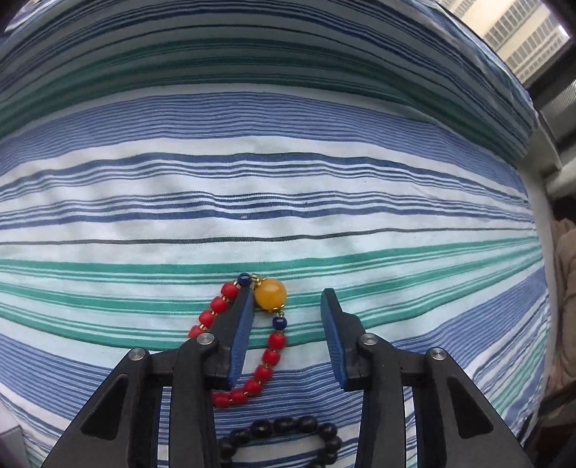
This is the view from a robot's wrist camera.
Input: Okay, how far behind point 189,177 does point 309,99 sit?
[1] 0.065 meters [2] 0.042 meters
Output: [2]
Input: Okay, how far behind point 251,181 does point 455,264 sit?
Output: 0.023 meters
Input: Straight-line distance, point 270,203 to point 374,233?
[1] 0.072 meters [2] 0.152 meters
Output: [1]
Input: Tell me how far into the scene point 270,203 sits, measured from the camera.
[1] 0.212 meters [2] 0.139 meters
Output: [2]
